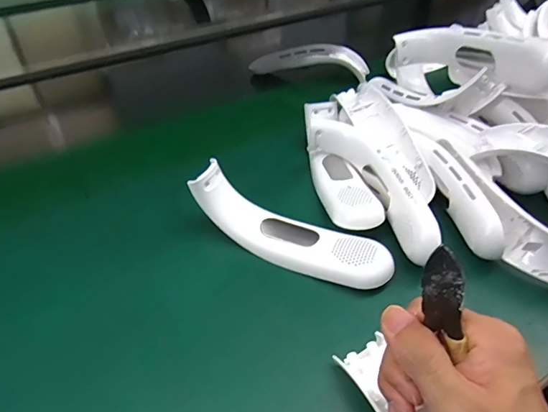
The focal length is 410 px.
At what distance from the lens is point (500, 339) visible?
7.99 inches

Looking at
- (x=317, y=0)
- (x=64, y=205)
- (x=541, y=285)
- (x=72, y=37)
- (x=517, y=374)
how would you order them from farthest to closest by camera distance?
(x=72, y=37) → (x=317, y=0) → (x=64, y=205) → (x=541, y=285) → (x=517, y=374)

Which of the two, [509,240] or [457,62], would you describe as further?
[457,62]

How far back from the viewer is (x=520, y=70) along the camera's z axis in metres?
0.426

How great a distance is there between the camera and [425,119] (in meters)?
0.487

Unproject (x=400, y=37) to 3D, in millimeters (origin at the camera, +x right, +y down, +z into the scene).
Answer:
(161, -215, 526)

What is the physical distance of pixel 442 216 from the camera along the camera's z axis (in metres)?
0.432

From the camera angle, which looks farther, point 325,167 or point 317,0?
point 317,0

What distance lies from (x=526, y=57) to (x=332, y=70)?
32.4 cm

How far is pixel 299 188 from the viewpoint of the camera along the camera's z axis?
1.539 ft

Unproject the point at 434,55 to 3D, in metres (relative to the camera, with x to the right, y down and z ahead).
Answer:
(0.203, -0.190, 0.521)

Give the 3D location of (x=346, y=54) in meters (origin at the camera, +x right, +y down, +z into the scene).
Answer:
(0.119, -0.248, 0.678)

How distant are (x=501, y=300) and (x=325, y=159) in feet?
0.754

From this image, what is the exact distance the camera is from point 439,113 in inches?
19.45

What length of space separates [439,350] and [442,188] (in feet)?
0.849

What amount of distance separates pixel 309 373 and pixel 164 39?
180.8 centimetres

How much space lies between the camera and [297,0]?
6.727 ft

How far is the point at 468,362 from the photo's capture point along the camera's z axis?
203 mm

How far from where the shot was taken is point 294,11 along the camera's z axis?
2.059m

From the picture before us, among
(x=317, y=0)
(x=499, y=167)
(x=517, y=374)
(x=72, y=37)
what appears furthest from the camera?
(x=72, y=37)

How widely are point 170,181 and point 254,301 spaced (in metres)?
0.196

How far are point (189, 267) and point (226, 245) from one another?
41mm

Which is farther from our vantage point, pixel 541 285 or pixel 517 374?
pixel 541 285
